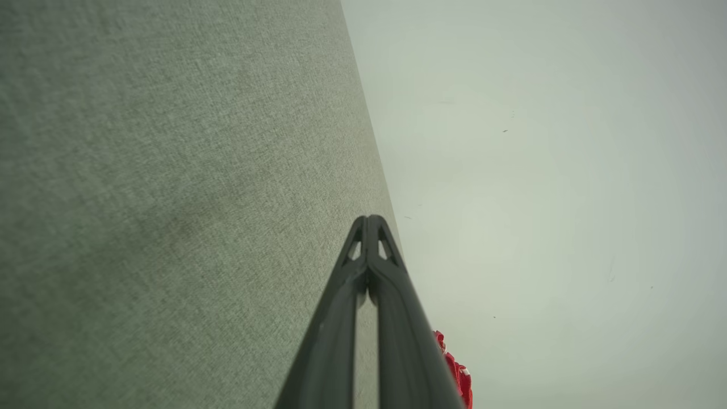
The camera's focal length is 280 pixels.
The spot at (119, 90) appears at a camera distance of 10.3 centimeters.
Measured from the camera, the spot at (55, 97) is 8.4 centimeters away.
From where the picture was taken, the spot at (65, 179) is about 8.7 centimeters away.
Taking depth into account, the spot at (105, 53) and the spot at (122, 210) are 5.9 centimeters apart.
From the viewpoint of this photo, the spot at (70, 49) is 8.9 centimeters away.
The estimated depth of the spot at (122, 210) from the camera is 10.2 centimeters.
